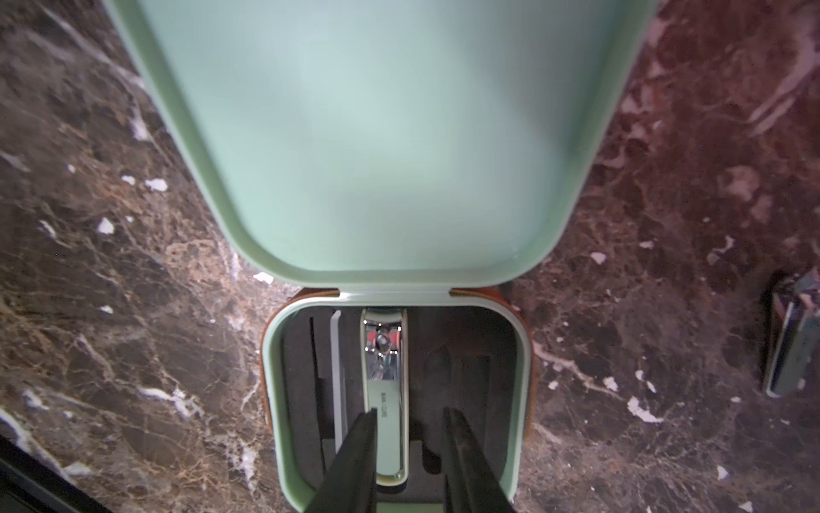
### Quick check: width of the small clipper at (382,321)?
1.9 centimetres or so.

